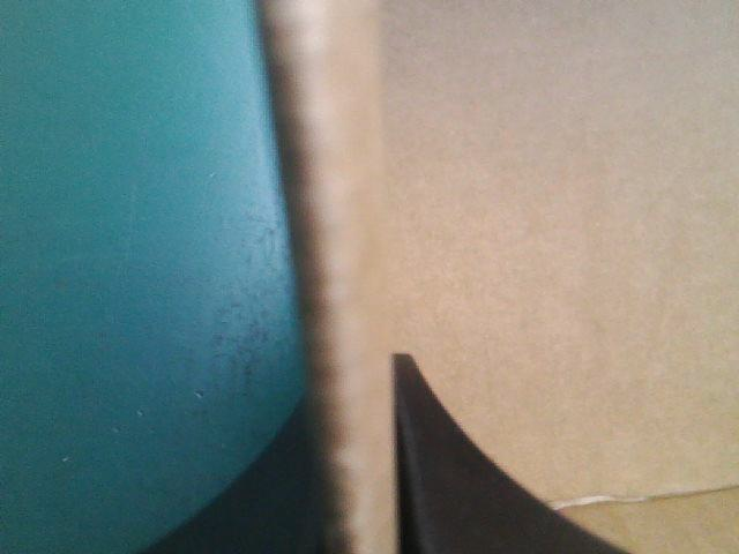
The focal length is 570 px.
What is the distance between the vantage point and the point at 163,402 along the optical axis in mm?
299

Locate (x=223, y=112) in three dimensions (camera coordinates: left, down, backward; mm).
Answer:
(81, -78, -329)

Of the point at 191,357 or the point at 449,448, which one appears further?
the point at 191,357

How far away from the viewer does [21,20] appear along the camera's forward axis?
12.67 inches

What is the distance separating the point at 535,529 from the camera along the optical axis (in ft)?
0.202

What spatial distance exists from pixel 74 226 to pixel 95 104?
0.070 metres

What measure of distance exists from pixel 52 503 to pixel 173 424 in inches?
2.63

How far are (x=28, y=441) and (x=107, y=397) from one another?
0.042 metres

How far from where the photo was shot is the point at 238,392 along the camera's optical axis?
1.000 feet

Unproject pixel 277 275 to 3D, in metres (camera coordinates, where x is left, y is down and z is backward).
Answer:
(0.049, 0.015, -0.318)

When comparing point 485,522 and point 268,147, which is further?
point 268,147

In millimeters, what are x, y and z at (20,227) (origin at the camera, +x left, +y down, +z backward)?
(181, -11, -303)

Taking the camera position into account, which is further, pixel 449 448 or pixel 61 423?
pixel 61 423

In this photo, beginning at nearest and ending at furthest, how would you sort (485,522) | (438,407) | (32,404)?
(485,522)
(438,407)
(32,404)

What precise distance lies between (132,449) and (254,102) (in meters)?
0.199

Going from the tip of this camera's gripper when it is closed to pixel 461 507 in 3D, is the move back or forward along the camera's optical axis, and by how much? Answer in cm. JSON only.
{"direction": "back", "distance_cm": 5.3}

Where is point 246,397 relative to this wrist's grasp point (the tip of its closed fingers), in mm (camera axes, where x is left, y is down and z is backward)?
(65, 48, -185)

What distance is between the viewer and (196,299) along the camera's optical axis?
0.310 meters

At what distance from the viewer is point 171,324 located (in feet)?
1.004

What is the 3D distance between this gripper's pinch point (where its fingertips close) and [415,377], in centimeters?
2.1

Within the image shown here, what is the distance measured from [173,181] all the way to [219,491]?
0.167m

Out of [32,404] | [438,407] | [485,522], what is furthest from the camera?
[32,404]

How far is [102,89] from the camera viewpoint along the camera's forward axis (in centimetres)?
32.1

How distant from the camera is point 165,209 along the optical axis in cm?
31.5

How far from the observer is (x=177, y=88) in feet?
1.074

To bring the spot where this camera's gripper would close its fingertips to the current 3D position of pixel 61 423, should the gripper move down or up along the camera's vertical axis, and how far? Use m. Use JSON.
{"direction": "down", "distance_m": 0.057}

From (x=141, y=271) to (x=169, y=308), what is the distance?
2.5 centimetres
